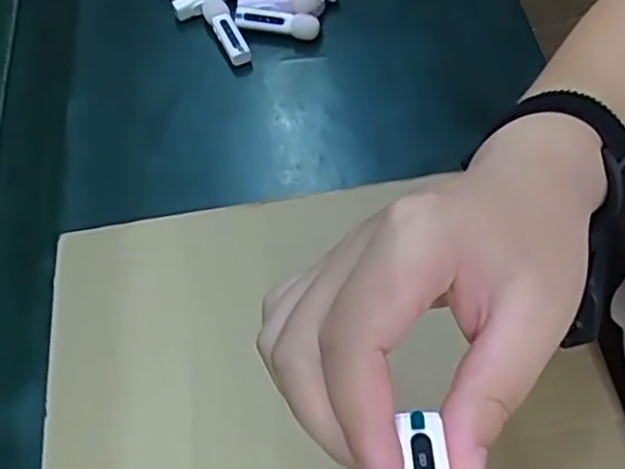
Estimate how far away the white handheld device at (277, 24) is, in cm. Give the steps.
Edges: (234, 19), (320, 29)
Real size ~ 6.8 cm
Size in pixels = sqrt((320 - 234)**2 + (29 - 19)**2) = 87 px
Focal length ~ 690 px
Depth = focal length * real size / size in pixels = 690 * 6.8 / 87 = 53.9 cm
